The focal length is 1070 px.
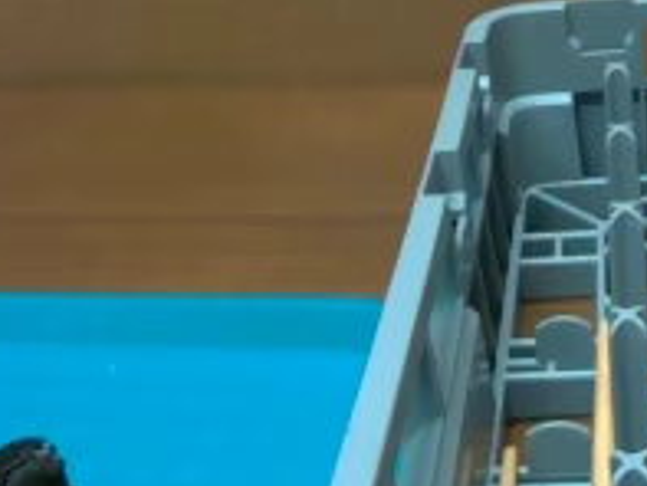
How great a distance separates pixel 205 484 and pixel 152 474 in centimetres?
2.2

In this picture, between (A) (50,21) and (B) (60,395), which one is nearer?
(B) (60,395)

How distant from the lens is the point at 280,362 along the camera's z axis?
1.423 ft

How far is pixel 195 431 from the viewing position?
0.411 metres

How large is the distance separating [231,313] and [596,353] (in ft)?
0.495

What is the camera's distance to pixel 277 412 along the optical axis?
409 mm

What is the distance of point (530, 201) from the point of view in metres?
0.459

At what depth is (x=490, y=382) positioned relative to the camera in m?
0.365

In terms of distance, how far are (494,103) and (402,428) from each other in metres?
0.219

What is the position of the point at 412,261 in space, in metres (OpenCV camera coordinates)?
(0.025, 0.005, 0.294)

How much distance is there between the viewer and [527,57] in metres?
0.447

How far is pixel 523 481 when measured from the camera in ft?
1.102

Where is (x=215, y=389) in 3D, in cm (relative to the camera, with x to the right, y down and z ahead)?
(-3.7, 5.3, 42.9)

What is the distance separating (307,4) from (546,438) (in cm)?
38.2

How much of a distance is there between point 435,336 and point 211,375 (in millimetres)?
156

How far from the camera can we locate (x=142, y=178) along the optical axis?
1.985 ft

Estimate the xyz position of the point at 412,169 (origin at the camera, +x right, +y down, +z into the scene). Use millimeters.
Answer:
(47, -38, 558)

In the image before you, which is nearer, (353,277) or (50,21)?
(353,277)

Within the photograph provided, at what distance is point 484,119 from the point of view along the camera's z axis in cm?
40.4

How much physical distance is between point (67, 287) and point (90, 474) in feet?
0.451
